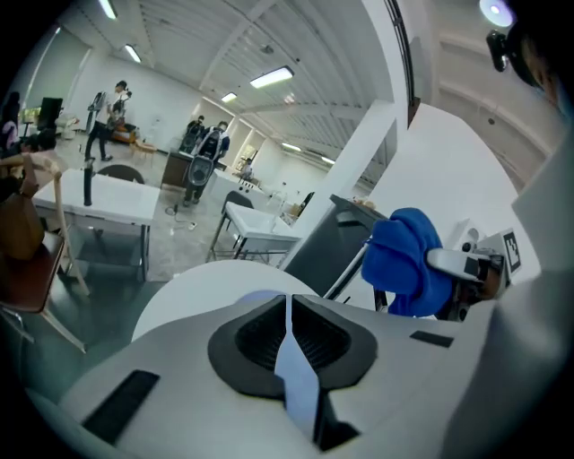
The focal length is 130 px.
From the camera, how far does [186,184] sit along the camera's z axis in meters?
2.184

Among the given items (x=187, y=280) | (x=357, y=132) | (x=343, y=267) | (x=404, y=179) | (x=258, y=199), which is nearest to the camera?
(x=187, y=280)

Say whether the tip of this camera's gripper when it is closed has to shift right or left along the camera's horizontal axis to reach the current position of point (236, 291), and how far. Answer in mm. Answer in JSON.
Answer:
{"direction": "left", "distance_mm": 126}

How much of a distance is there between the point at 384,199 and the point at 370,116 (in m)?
1.164

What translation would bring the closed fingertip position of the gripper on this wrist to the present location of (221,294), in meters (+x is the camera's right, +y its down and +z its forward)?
(-0.149, 0.089, 0.150)

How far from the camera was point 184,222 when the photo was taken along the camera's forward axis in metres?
1.673

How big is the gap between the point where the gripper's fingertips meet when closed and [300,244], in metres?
1.308

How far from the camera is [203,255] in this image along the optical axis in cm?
144.1

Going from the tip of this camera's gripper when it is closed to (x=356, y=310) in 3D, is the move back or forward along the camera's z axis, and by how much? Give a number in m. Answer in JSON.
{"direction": "back", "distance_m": 0.040}

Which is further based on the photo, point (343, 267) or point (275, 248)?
point (275, 248)

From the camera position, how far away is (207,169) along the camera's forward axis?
6.221 feet

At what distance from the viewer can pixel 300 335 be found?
88mm

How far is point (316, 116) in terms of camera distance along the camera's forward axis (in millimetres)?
2489

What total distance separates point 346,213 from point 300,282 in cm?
50.0

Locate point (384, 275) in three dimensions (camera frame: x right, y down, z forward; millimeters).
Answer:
(130, 63, 154)

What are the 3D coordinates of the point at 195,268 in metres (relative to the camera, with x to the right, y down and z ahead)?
(-0.208, 0.091, 0.270)

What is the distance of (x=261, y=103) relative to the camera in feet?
10.001

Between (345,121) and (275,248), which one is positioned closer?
(275,248)

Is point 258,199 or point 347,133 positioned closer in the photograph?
point 347,133

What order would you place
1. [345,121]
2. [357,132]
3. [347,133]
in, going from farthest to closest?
[347,133] → [345,121] → [357,132]

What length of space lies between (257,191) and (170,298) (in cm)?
360.7

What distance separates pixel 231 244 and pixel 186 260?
73.7cm

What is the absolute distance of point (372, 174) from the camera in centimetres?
346.6

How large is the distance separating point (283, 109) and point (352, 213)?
11.313ft

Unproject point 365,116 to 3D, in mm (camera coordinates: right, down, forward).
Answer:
(863, -1236, 1118)

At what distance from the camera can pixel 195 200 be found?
2223 mm

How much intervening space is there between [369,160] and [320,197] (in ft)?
2.278
